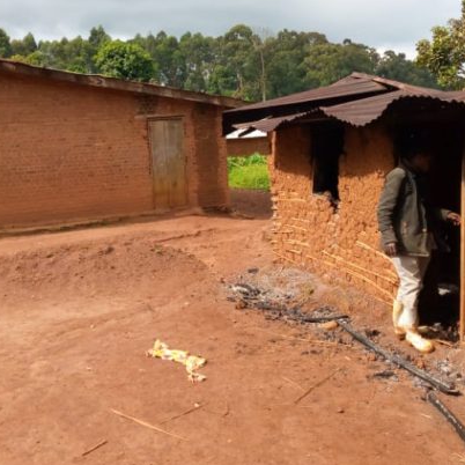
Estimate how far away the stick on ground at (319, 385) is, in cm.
451.6
